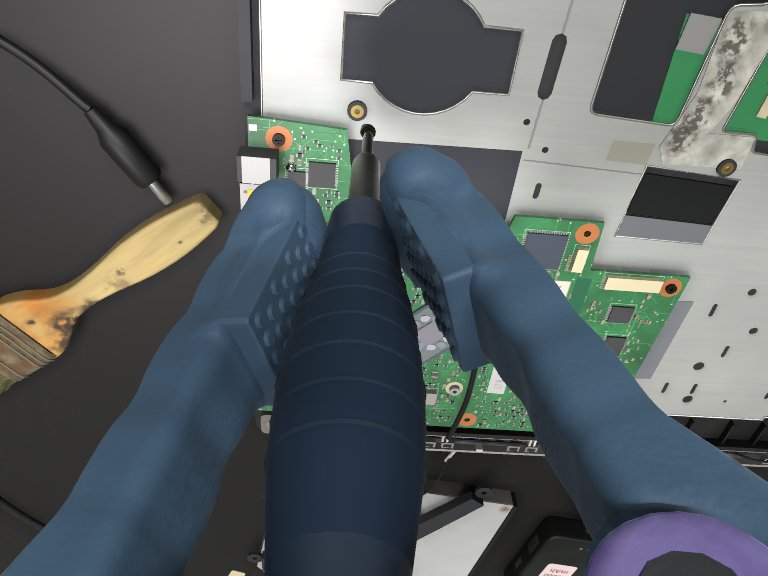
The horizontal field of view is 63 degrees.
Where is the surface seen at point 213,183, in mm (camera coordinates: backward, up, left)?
(-232, 39, 63)

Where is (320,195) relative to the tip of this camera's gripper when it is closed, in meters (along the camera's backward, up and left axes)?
(-0.083, 0.018, 0.017)

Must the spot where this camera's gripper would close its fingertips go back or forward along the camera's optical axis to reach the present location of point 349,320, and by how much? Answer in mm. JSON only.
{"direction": "back", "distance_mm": 42}

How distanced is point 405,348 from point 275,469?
2.6cm

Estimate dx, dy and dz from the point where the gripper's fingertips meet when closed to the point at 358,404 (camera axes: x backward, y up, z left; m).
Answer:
(0.055, -0.029, -0.002)

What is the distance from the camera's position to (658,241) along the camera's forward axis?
23.8cm

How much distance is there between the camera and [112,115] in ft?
0.71

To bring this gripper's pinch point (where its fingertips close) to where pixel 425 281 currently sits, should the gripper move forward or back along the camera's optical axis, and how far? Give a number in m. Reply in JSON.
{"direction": "back", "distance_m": 0.021}

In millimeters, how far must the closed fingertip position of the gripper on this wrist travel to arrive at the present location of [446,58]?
87

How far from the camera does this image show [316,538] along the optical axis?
0.222ft

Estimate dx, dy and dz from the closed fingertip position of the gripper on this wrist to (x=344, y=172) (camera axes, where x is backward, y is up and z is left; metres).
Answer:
(-0.078, 0.025, 0.008)

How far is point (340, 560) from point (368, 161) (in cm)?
10.5

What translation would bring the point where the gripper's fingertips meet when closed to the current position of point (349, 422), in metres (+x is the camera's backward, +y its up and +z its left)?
(0.057, -0.031, -0.001)

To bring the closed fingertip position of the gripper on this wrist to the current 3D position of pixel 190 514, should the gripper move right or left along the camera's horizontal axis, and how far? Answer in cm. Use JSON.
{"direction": "left", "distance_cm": 2.2}

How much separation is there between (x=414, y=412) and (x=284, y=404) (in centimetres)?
1.8

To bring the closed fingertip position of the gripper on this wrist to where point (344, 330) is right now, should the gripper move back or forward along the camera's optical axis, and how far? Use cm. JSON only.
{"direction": "back", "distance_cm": 4.4}

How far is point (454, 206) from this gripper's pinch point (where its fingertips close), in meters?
0.03

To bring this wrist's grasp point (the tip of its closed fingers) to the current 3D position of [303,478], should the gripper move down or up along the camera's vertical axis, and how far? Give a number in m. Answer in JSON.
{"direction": "down", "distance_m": 0.036}

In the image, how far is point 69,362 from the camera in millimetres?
286

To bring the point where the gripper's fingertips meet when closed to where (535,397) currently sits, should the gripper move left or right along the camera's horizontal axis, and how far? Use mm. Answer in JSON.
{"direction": "right", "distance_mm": 25}
